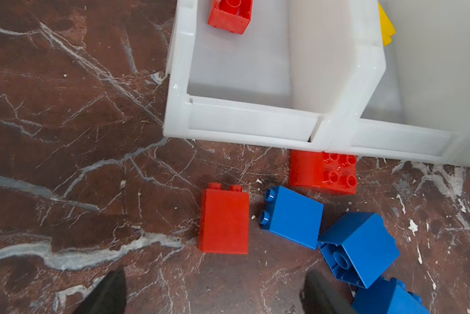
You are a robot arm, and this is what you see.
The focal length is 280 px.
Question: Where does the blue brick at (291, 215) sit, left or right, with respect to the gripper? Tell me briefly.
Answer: The answer is right.

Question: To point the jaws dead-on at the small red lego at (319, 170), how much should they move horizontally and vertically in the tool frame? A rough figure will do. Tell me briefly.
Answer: Shift 8 centimetres right and 4 centimetres down.

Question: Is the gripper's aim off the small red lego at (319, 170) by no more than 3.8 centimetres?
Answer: Nope.

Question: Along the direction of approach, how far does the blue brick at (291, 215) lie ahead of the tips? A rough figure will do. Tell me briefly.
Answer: Approximately 10 centimetres.

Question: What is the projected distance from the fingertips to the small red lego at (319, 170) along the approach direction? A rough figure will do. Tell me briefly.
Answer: Estimated 12 centimetres.

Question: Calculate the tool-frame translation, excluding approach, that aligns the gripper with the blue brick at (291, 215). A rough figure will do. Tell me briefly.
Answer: It's 6 centimetres right and 6 centimetres down.

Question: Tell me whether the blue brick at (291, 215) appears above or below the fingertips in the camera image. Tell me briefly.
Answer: The blue brick at (291, 215) appears above the fingertips in the camera image.

